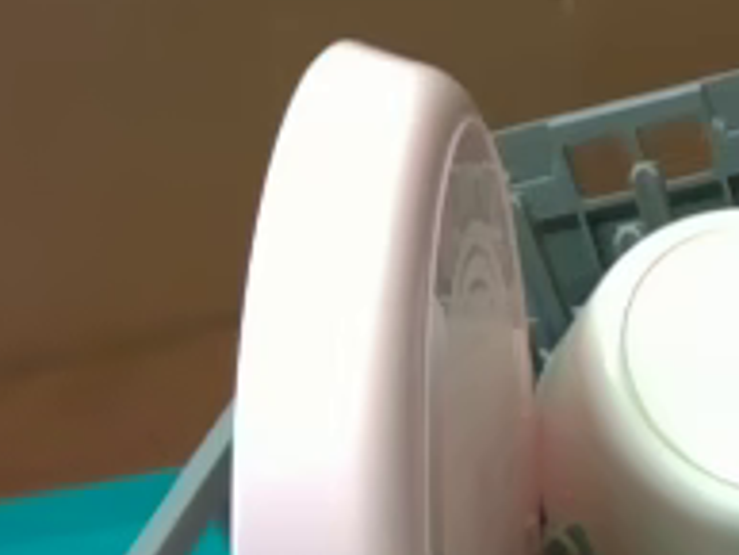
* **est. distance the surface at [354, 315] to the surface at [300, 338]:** 0.9 cm
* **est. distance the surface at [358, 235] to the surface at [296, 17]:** 45.8 cm
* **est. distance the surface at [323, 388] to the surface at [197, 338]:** 56.2 cm
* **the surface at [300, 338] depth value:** 19.4 cm
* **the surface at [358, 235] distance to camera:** 19.8 cm
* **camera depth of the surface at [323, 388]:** 19.1 cm
